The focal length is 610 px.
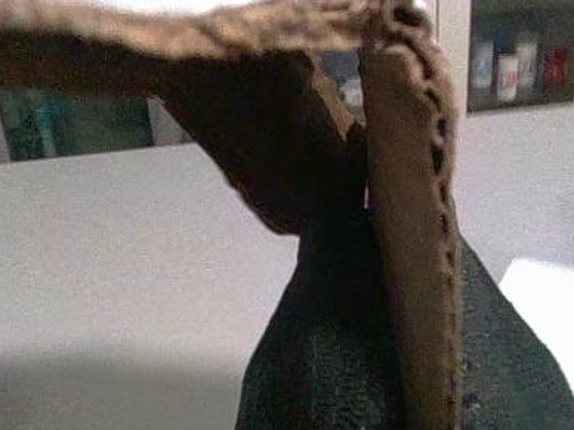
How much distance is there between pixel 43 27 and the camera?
50mm

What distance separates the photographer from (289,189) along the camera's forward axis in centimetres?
8.3

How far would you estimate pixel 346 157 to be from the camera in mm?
83

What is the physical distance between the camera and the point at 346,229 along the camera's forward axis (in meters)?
0.082

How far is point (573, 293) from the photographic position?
0.967 ft

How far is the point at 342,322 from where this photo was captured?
0.211ft

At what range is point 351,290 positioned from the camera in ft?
0.226

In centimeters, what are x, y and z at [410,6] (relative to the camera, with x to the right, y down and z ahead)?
(1.2, -2.0, 5.4)

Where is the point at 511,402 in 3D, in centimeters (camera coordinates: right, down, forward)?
(2.2, 1.8, 5.8)

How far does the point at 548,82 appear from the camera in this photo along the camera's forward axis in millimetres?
1080

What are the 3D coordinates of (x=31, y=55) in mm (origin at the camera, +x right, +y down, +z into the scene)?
(-23, -14, 54)

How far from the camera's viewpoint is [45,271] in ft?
1.390
